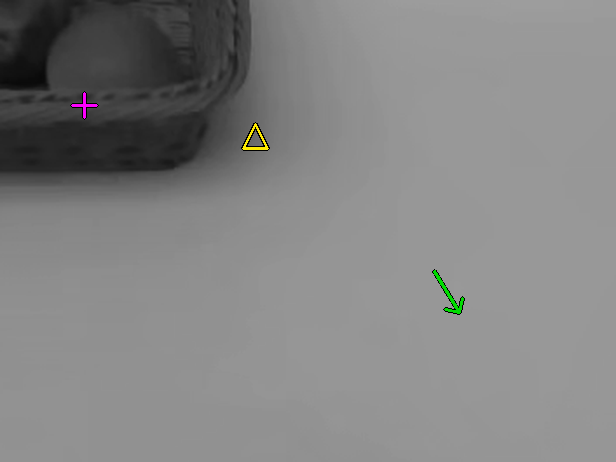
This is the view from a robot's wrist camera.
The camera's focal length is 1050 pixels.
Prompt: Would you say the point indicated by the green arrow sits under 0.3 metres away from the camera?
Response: no

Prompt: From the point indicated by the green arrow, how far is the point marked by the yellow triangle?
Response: Straight line: 0.162 metres.

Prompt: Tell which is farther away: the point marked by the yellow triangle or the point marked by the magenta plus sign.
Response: That would be the point marked by the yellow triangle.

